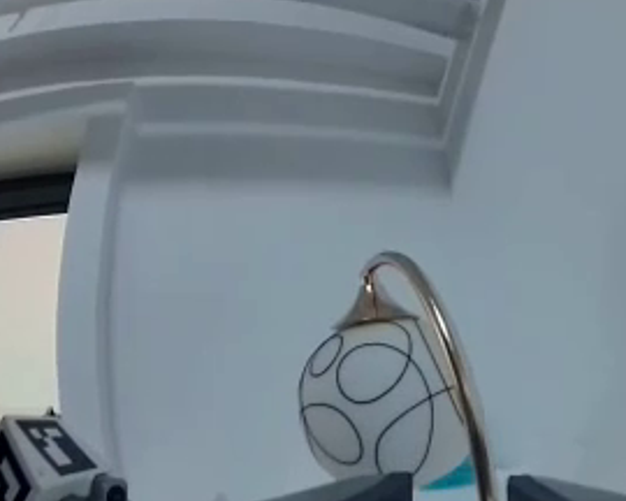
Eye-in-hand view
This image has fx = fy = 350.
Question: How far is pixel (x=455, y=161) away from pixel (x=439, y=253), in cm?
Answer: 28.8

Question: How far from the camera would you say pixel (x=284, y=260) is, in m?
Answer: 0.945

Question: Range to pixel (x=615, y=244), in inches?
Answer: 15.9

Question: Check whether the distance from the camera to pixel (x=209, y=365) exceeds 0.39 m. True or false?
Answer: true

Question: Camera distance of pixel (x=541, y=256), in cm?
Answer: 59.0

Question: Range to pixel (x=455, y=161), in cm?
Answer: 98.8

